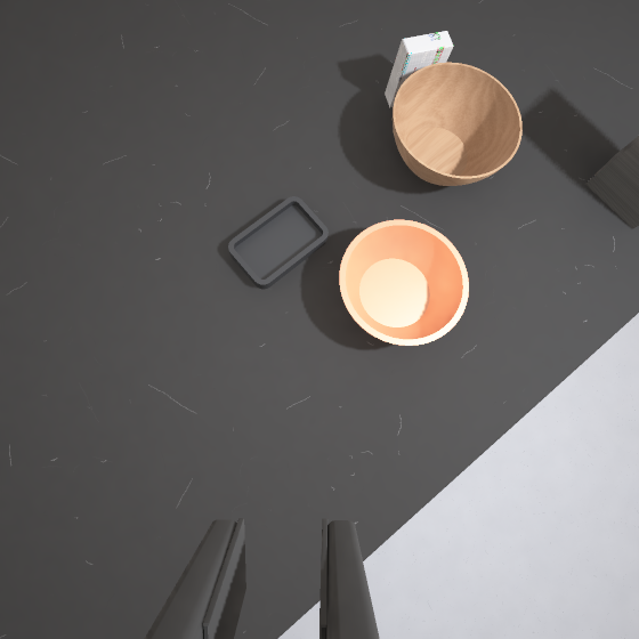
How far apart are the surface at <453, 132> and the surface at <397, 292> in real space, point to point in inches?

7 in

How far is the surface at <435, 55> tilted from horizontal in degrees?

89°

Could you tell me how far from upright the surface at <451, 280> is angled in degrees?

25°

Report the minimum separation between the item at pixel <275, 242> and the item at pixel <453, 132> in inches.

3 in

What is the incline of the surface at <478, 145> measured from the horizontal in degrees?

57°

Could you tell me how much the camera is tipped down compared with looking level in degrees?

76°

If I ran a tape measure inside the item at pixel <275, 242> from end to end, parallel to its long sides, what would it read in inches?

3 in

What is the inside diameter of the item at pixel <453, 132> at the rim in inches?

4 in

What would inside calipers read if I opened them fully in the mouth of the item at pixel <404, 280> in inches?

4 in

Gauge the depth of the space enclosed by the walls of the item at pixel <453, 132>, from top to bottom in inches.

2 in

